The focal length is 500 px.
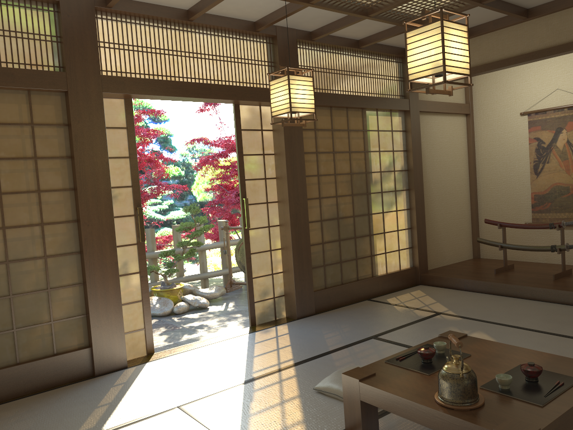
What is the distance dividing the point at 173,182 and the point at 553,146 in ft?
24.8

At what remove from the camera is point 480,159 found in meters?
7.12

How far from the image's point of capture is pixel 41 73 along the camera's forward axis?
12.0 feet

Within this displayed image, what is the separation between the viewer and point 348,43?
5597 mm

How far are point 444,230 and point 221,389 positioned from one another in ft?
14.5

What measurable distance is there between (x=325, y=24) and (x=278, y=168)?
154cm

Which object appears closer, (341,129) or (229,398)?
(229,398)

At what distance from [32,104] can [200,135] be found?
762 centimetres

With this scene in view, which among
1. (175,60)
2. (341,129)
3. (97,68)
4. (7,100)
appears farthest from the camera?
(341,129)

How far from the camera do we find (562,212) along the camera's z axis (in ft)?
20.6

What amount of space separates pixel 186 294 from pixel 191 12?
3.85m

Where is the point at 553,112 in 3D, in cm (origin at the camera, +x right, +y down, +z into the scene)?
(337, -129, 625)

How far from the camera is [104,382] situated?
12.3 feet

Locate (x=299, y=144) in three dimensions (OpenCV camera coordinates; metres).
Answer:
(0.14, -0.74, 5.16)

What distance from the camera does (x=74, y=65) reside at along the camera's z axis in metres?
3.80

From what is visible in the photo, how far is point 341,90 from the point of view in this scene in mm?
5654

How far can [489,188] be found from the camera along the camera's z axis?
7.04 meters

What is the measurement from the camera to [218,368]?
388 cm

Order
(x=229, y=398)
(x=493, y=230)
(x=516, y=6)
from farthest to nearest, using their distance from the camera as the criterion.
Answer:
(x=493, y=230) → (x=516, y=6) → (x=229, y=398)

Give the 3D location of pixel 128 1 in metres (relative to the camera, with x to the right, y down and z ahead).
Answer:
(-1.29, -1.74, 4.06)

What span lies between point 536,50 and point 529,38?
0.15 meters

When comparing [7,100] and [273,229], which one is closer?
[7,100]

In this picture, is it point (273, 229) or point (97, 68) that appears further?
point (273, 229)
